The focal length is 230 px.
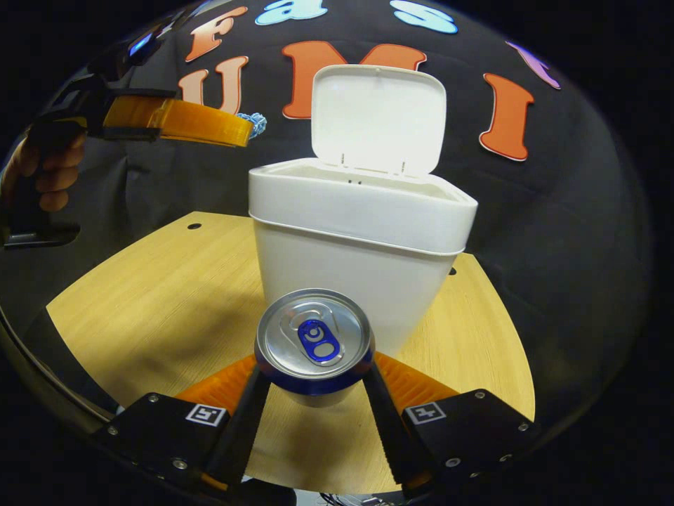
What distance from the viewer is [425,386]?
0.092 m

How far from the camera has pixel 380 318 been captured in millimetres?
241

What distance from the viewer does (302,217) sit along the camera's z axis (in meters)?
0.190

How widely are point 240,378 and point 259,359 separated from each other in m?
0.019

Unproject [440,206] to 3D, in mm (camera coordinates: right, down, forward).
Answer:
(81, -40, 160)

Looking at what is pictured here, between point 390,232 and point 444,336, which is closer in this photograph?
point 390,232

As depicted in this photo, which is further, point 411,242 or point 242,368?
point 411,242

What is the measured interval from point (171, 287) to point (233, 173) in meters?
0.483

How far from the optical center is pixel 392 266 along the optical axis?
0.200 metres

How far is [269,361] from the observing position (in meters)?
0.098

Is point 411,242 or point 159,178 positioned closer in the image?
point 411,242

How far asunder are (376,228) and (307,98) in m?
0.508

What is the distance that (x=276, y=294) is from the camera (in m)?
0.255

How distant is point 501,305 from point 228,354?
625 mm

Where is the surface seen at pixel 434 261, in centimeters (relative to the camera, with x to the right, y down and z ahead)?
(8.7, 0.8, 18.9)

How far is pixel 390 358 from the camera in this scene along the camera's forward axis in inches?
5.13

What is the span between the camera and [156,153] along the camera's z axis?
1.927ft
